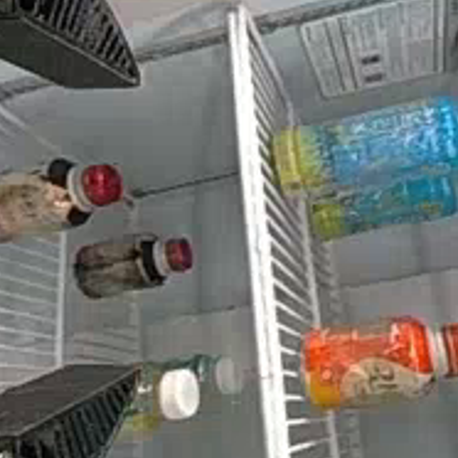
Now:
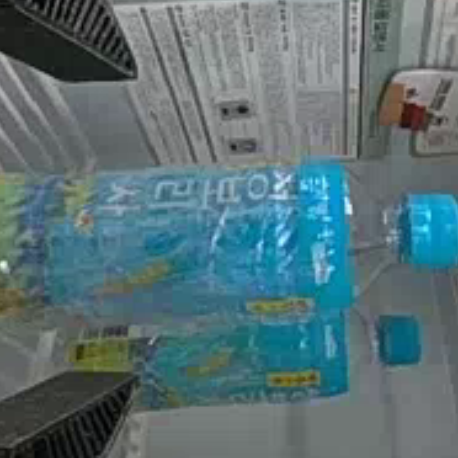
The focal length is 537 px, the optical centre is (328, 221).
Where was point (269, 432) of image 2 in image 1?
[404, 247]
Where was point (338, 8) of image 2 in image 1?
[431, 0]
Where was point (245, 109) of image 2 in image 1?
[376, 58]
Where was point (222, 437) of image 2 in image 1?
[376, 254]
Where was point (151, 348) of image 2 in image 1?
[353, 201]
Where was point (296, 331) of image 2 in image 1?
[426, 182]
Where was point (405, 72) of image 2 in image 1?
out of view
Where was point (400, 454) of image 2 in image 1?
out of view
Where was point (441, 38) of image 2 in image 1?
out of view
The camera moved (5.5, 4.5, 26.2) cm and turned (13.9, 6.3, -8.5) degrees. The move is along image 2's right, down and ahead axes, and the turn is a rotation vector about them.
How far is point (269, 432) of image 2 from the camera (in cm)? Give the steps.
Same point in image 1: (404, 247)
Lens distortion: small
With the camera's turn undone = (404, 247) rotated by (-13.9, -6.3, 8.5) degrees = (332, 388)
Disparity in x = 332 - 269 = 63 px
Pixels from centre = 332 - 328 = 4 px
Depth = (focal length * move right - pixels from centre * move ahead) / disparity = (537 * 5.5 - 4 * 26.2) / 63 = (2953.5 - 104.8) / 63 = 2848.7 / 63 = 45.2 cm
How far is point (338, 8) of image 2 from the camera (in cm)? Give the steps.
Same point in image 1: (431, 0)
Lens distortion: small
With the camera's turn undone = (431, 0) rotated by (-13.9, -6.3, 8.5) degrees = (386, 155)
Disparity in y = 155 - 8 = 147 px
Pixels from centre = 155 - 221 = -66 px
Depth = (focal length * move down - pixels from centre * move ahead) / disparity = (537 * 4.5 - (-66) * 26.2) / 147 = (2416.5 - (-1729.2)) / 147 = 4145.7 / 147 = 28.2 cm
